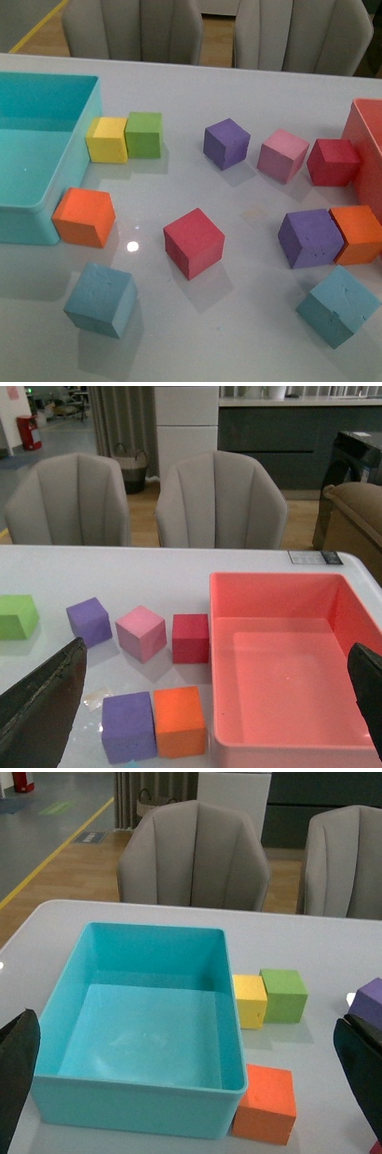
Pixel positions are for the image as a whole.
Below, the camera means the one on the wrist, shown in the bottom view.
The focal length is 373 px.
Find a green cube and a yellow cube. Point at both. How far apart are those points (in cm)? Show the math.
Green cube: pixel (283, 994), depth ≈ 54.4 cm
Yellow cube: pixel (251, 1000), depth ≈ 53.7 cm
Offset in the image plane ≈ 5.1 cm
Depth offset = 54.4 − 53.7 = 0.7 cm
Distance = √(offset in the image plane² + depth offset²) = √(5.1² + 0.7²) = 5.1 cm
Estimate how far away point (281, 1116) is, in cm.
38.9
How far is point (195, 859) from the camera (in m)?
1.043
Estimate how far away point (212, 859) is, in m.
1.028
